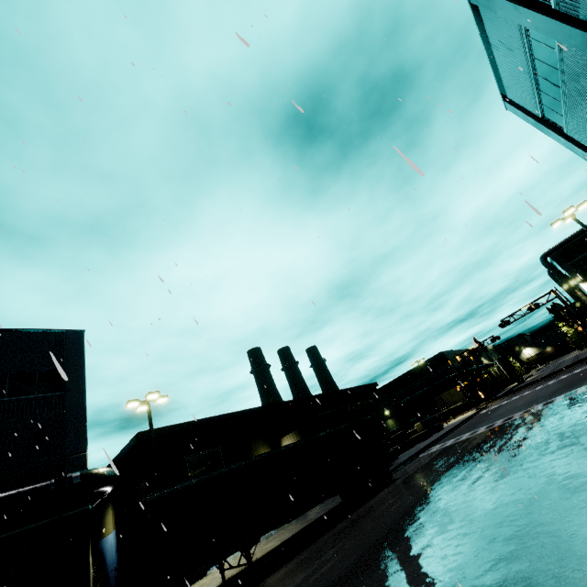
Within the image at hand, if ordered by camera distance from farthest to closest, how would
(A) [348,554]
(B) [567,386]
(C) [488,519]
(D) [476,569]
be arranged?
(B) [567,386], (A) [348,554], (C) [488,519], (D) [476,569]

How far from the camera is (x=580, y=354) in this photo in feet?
227

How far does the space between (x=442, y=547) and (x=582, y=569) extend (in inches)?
133

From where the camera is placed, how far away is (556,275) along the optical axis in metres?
47.7

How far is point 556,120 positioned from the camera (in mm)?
14977

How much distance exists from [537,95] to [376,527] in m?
20.5

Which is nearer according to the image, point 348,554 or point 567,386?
point 348,554

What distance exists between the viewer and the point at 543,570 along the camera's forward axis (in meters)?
4.56

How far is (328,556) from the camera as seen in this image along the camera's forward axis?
1013 centimetres

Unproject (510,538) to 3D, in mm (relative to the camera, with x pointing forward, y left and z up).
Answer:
(5863, -4333, -4901)

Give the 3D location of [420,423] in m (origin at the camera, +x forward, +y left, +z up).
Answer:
(36.75, -15.91, -16.25)

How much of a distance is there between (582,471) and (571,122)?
15086 millimetres

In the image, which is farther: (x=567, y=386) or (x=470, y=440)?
(x=567, y=386)

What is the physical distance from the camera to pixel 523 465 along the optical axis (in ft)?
32.4

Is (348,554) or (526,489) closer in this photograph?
(526,489)

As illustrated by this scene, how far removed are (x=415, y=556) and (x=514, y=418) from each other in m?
18.8

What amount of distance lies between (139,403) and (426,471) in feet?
58.2

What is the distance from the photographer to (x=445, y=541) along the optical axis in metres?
7.08

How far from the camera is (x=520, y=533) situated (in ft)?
19.3

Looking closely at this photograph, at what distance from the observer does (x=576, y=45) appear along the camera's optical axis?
9375 millimetres

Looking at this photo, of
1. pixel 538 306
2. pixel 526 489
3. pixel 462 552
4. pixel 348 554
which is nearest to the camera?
pixel 462 552

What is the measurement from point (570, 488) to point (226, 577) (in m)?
13.7

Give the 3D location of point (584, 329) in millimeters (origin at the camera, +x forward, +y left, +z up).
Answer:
(35938, -35657, -4436)
